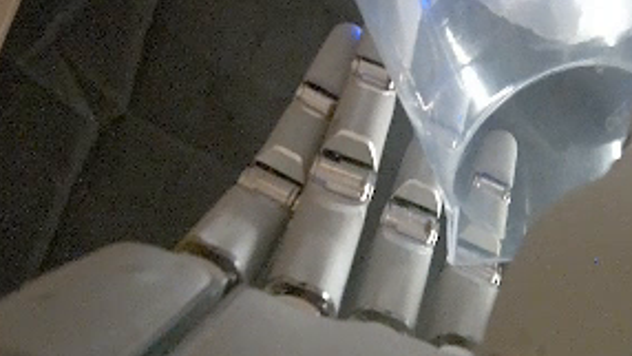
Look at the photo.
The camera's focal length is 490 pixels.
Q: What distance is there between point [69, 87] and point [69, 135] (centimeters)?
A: The distance is about 5 cm.
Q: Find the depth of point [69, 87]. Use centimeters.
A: I'd say 55 cm.
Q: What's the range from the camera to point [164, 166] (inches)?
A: Somewhere near 23 in.
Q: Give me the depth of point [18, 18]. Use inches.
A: Around 20 in.
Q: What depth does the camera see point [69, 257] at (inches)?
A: Estimated at 25 in.
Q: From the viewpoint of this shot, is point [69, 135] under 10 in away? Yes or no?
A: no
